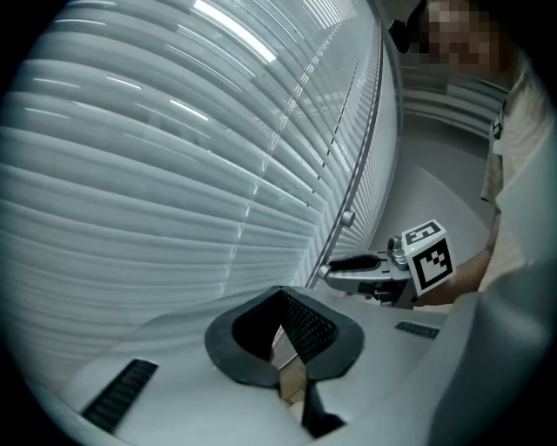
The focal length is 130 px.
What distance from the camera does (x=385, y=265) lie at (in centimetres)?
16.9

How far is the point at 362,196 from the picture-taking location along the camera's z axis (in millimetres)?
478

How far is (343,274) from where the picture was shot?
188 mm

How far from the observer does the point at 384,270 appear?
0.518ft

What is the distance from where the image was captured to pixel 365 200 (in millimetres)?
527

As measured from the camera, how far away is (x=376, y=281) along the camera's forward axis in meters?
0.152

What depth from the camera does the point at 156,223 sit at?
3.62 inches

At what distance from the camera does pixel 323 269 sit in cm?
22.4

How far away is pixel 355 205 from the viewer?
0.447 meters
